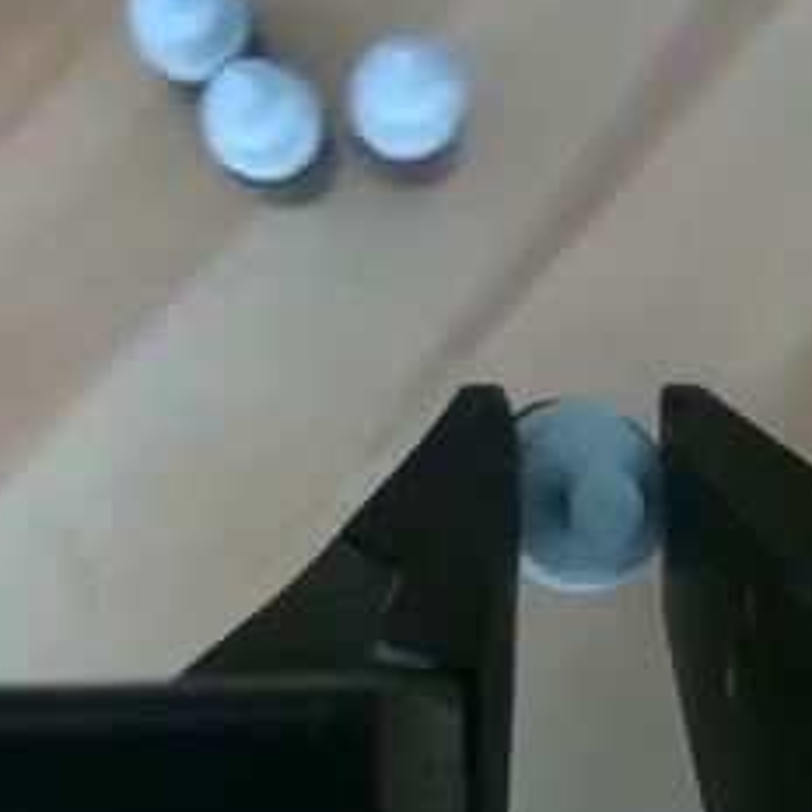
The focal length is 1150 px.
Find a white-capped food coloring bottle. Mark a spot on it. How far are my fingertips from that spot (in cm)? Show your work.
Where the fingertips would meet: pixel (605, 454), depth ≈ 10.9 cm
White-capped food coloring bottle: pixel (582, 495), depth ≈ 10.2 cm
Forward = object depth − fingertip depth = 10.2 − 10.9 = -0.7 cm
Right of the fingertips ≈ -0.3 cm
Down from the fingertips ≈ 0.2 cm
Total distance = √(forward² + right² + down²) = √((-0.7)² + (-0.3)² + 0.2²) = 0.8 cm
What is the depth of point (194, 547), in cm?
20.1
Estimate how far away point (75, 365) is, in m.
0.204
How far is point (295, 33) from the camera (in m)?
0.214
